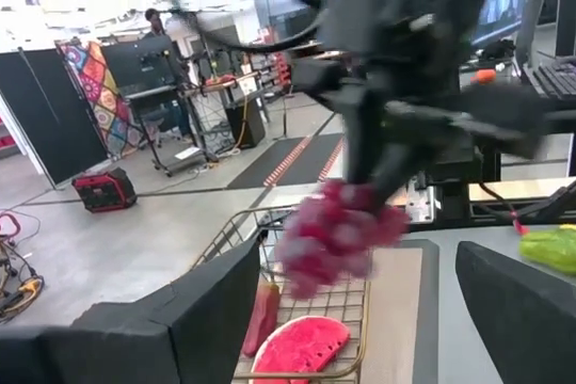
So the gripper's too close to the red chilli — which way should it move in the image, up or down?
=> up
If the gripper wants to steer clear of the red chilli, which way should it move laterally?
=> right
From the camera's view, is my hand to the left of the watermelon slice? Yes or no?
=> no
